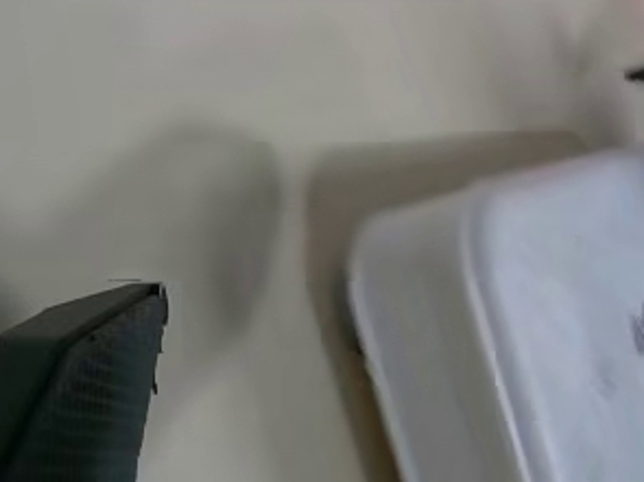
Find the box and give the pixel.
(566, 376)
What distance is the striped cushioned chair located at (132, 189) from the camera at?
no striped cushioned chair visible
Which is more close to camera, the surface at (16, 356) or the surface at (245, 282)?
the surface at (16, 356)
Estimate how far from the lens the surface at (549, 31) is.
30.2 cm
